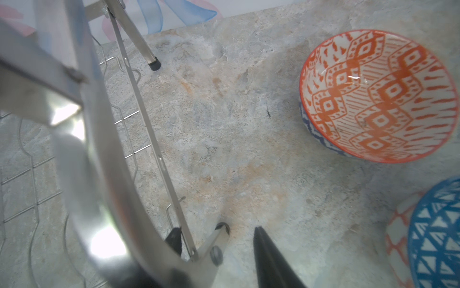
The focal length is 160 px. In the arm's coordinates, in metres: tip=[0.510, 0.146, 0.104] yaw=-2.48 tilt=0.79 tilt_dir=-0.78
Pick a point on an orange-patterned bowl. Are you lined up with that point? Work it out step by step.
Orange-patterned bowl: pixel (379, 96)
Going straight down, the gripper lands at: (225, 219)
Gap right in the picture ≈ 0.165 m
Gap up in the picture ≈ 0.115 m
Picture right, in the arm's axes = (cos(yaw), sin(yaw)) = (cos(-2.48), sin(-2.48)) = (-0.789, -0.614)
Picture up, in the arm's axes = (-sin(yaw), cos(yaw)) = (0.614, -0.789)
Move = gap right × picture right + gap up × picture up = 0.165 × (-0.789, -0.614) + 0.115 × (0.614, -0.789) = (-0.060, -0.192) m
Goal = tip + move = (0.510, 0.146) + (-0.060, -0.192) = (0.450, -0.046) m
Length of the move = √((-0.060)² + (-0.192)²) = 0.201 m
Lined up (within 0.02 m)? 0.201 ≥ 0.02, so no
